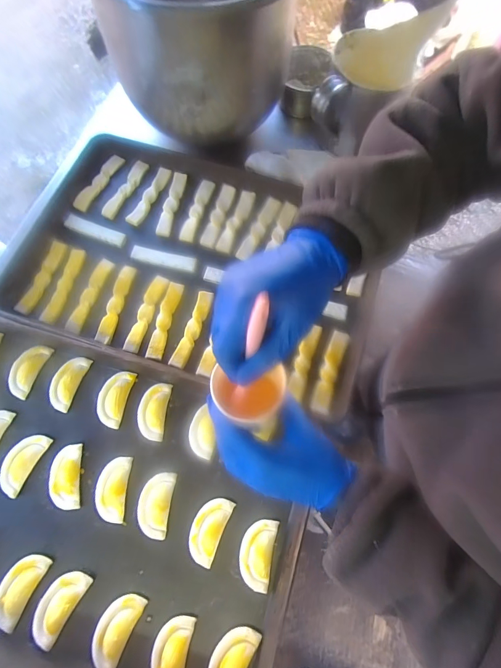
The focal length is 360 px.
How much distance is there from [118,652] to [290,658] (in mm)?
867

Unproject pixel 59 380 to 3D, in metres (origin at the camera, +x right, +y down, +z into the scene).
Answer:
(-0.298, 0.073, 0.567)

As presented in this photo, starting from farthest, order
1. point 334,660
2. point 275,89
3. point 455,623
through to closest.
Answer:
point 334,660
point 275,89
point 455,623

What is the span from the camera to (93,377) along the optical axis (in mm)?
576

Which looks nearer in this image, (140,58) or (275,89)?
(140,58)

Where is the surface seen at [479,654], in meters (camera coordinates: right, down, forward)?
(0.163, 0.228, 0.252)

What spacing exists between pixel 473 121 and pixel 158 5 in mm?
397

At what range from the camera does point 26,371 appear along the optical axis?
0.56 metres

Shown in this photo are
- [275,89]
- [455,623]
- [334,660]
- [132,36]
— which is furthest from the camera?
[334,660]

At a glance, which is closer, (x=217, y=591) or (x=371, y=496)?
(x=371, y=496)

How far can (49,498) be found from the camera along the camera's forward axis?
1.699 feet

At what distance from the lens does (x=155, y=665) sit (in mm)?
448

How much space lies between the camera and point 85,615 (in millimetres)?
468

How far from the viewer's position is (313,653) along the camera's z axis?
3.513 feet

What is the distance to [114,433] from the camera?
1.816 feet

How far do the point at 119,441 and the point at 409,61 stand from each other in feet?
2.81

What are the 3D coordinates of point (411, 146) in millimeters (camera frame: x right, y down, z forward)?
(134, -155, 288)

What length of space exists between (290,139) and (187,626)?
2.793 ft

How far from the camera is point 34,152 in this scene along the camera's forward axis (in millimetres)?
2353

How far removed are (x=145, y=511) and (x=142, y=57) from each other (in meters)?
0.65

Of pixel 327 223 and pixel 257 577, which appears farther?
pixel 257 577

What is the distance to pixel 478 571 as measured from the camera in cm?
26.8

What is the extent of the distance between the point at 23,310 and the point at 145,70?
1.399 ft
